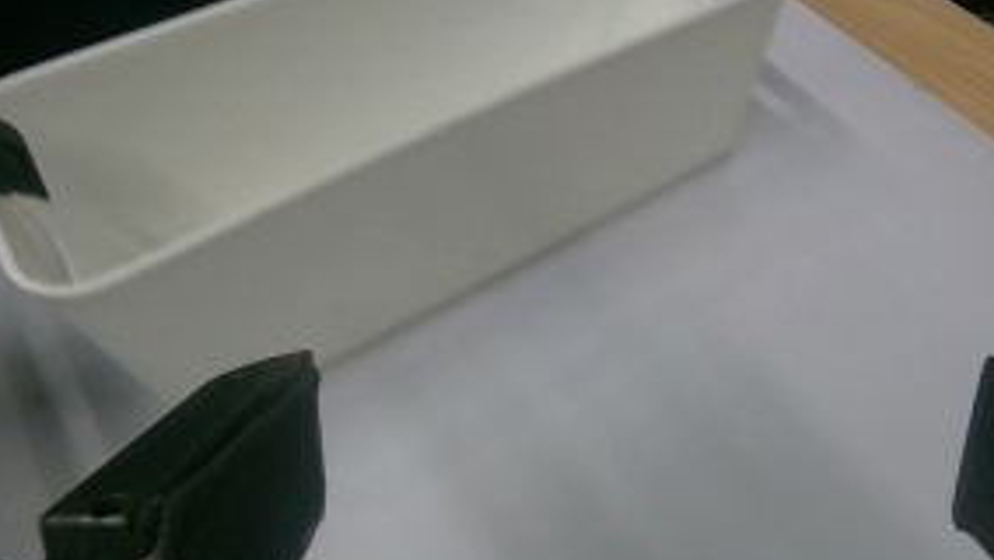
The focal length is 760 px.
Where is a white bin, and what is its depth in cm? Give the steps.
Pixel: (498, 110)
Opposite edges: (8, 273), (774, 5)
Span in pixels = √((774 − 8)² + (273 − 5)²) = 812 px
True span ≈ 25.7 cm
Distance = focal length × true span / span in pixels = 760 × 25.7 / 812 = 24.1 cm
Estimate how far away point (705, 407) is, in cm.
28.5
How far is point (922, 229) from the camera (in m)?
0.329
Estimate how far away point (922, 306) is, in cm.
30.8
